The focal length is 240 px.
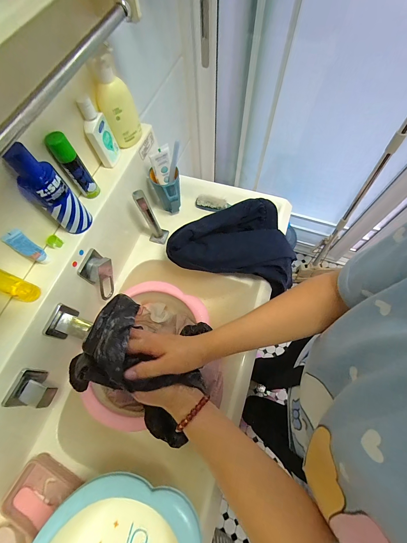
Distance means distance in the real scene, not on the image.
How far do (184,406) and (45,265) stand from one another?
35.7cm

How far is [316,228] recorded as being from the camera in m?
1.324

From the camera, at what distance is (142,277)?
645 mm

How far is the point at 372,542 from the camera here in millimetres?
195

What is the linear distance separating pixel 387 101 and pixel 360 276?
1.281 metres

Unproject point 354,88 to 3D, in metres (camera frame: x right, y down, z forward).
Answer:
(0.606, -0.734, 0.972)

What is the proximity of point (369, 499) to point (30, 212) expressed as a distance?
577mm

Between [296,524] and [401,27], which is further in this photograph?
[401,27]

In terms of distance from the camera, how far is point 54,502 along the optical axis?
432 millimetres

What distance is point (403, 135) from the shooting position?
2.357 ft

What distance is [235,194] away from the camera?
2.179ft

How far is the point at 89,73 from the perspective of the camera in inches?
17.39

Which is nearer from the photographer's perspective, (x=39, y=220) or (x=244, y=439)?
(x=244, y=439)

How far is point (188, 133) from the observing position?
1042 millimetres

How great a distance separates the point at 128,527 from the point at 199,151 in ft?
4.067

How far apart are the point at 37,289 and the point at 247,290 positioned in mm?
444

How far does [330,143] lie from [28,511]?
1.712 metres

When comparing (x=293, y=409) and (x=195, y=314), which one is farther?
(x=195, y=314)

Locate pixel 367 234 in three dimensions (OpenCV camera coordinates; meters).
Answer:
(0.864, -0.194, 1.275)

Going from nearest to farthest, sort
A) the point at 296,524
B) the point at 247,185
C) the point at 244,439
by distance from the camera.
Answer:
the point at 296,524, the point at 244,439, the point at 247,185

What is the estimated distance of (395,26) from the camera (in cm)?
73.9

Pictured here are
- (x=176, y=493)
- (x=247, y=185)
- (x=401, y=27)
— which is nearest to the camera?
(x=176, y=493)

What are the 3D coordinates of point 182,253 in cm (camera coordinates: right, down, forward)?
(-4.8, -4.1, 54.3)
